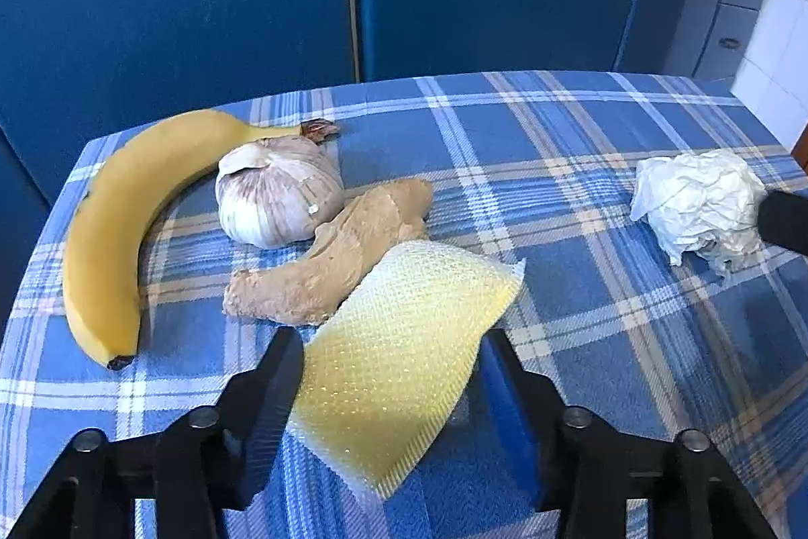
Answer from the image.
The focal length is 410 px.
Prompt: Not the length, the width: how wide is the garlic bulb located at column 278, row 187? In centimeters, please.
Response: Maybe 5.1cm.

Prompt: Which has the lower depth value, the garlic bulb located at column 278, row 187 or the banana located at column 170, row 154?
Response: Closer: the garlic bulb

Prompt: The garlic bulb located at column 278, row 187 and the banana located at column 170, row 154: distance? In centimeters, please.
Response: Approximately 7.2cm.

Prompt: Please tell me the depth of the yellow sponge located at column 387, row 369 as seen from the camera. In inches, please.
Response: Its depth is about 4.6in.

